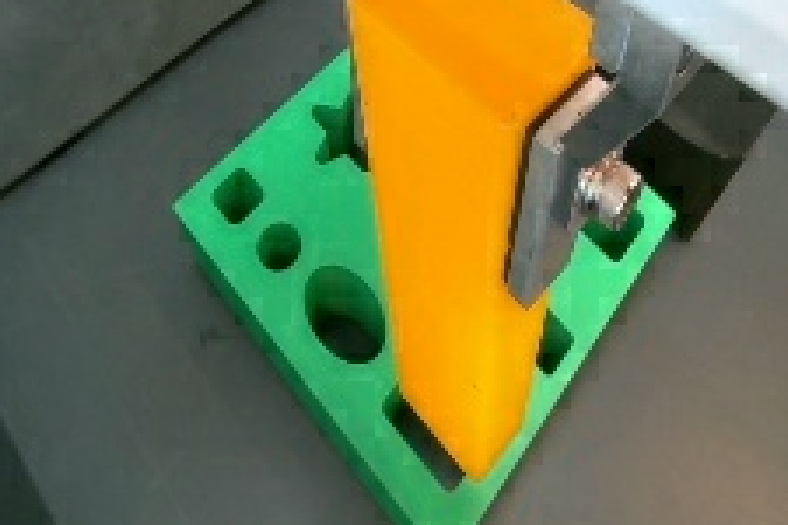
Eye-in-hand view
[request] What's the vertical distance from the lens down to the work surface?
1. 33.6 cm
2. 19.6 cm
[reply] 1
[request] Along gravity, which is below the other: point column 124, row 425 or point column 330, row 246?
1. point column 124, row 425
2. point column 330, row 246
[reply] 1
